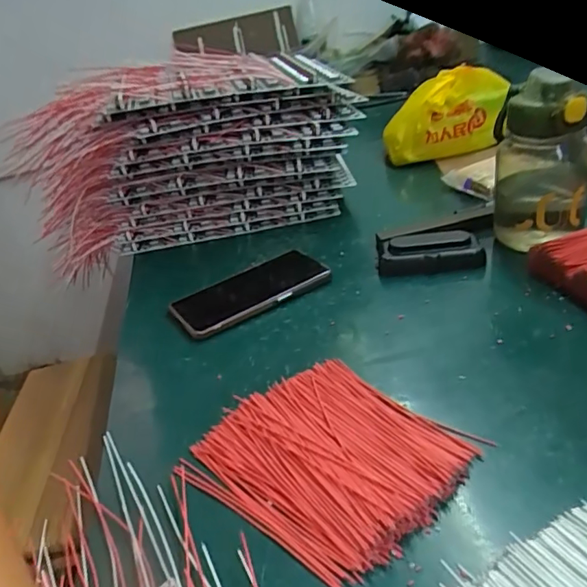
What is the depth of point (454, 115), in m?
0.735
